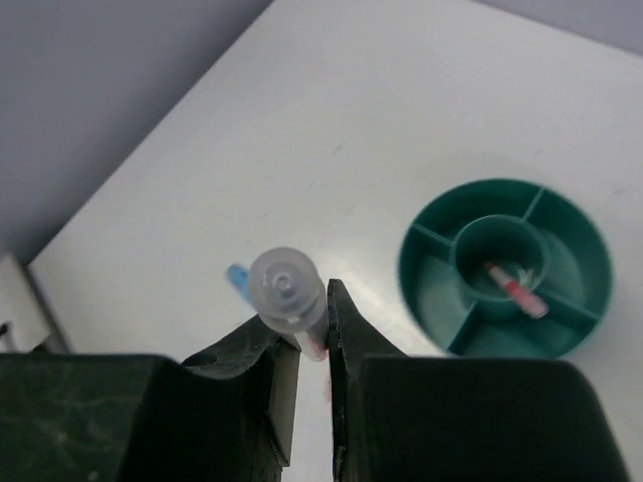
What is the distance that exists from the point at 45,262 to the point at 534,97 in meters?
0.719

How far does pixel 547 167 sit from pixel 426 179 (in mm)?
121

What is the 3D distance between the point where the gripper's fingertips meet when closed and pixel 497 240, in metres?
0.206

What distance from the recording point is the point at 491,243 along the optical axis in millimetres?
308

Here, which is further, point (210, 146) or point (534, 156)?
point (210, 146)

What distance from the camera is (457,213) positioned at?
34.9 centimetres

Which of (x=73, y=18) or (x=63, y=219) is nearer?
(x=73, y=18)

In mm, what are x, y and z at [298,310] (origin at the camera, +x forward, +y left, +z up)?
(81, 6, -15)

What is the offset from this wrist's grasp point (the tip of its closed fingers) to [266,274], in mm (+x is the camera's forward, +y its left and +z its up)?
(-71, 7, 12)

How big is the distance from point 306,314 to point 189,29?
2.258 feet

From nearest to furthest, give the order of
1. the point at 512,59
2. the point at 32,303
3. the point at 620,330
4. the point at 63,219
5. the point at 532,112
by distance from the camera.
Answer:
1. the point at 620,330
2. the point at 532,112
3. the point at 512,59
4. the point at 32,303
5. the point at 63,219

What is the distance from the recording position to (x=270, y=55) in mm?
600

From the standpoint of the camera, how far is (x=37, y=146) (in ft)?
1.895

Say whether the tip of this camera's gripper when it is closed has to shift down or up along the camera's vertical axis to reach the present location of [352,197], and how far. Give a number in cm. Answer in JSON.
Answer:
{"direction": "up", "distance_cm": 6.7}

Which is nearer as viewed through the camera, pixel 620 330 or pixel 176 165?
pixel 620 330

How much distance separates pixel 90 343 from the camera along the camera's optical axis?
20.41 inches

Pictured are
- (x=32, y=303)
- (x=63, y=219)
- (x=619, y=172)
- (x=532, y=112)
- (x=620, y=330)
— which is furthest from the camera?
(x=63, y=219)

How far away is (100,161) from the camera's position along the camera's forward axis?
65.0 centimetres

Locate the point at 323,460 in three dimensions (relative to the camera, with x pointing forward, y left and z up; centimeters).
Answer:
(37.1, 0.7, -21.1)

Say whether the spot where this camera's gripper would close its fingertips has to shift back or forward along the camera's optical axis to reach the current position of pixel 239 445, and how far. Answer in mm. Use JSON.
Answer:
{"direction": "back", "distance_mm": 88}

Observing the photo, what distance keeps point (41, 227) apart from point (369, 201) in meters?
0.559

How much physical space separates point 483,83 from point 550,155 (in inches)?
4.70

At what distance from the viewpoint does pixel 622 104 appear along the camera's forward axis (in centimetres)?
39.5

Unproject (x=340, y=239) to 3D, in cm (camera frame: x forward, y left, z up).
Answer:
(44.8, -1.1, -0.2)

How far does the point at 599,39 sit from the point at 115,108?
0.665 metres

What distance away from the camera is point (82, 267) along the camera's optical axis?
22.63 inches

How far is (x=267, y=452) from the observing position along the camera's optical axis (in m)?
0.074
